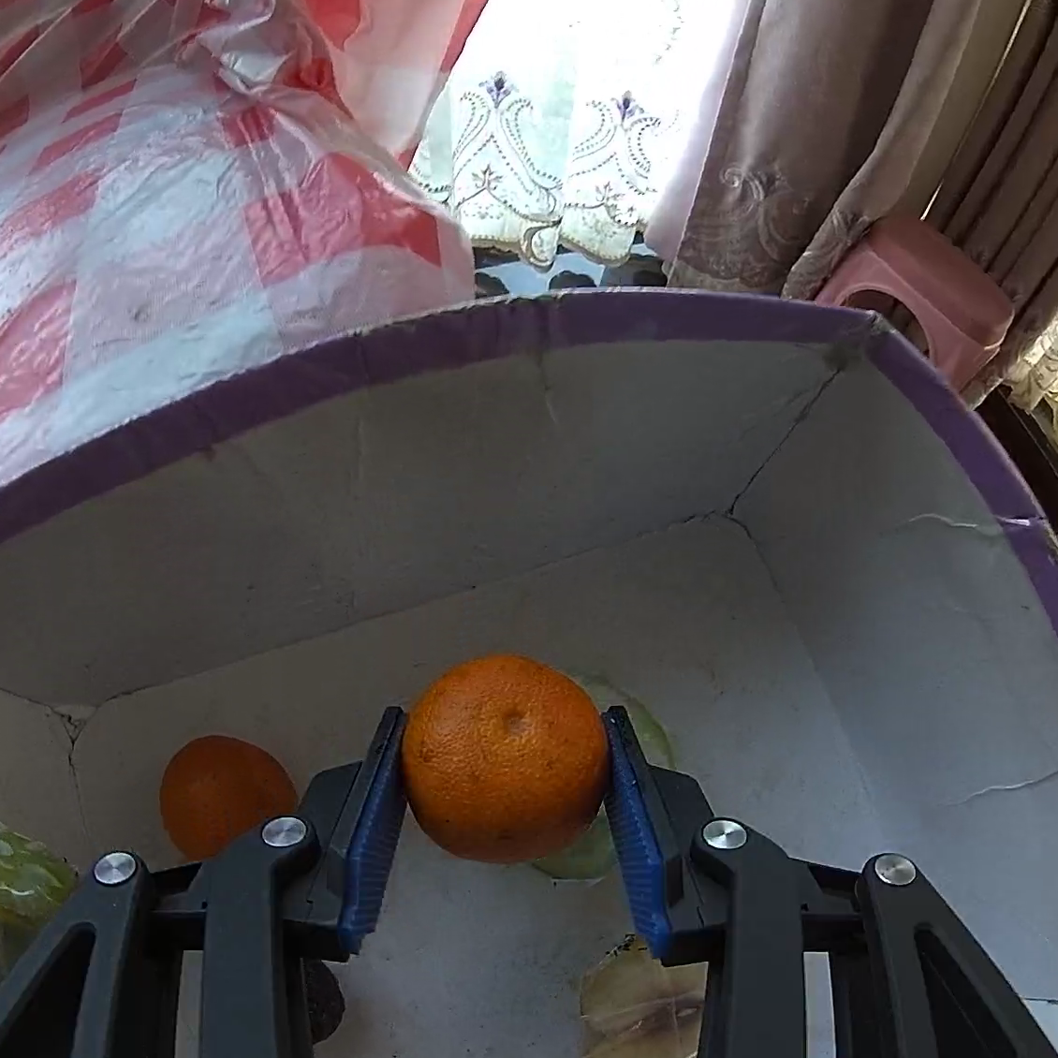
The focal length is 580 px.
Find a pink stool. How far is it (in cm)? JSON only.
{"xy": [904, 259], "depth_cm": 60.6}
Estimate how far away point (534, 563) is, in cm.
20.9
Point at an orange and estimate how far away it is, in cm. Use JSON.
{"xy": [504, 741], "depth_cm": 9.5}
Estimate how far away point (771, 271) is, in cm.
80.8
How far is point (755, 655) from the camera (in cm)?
20.5
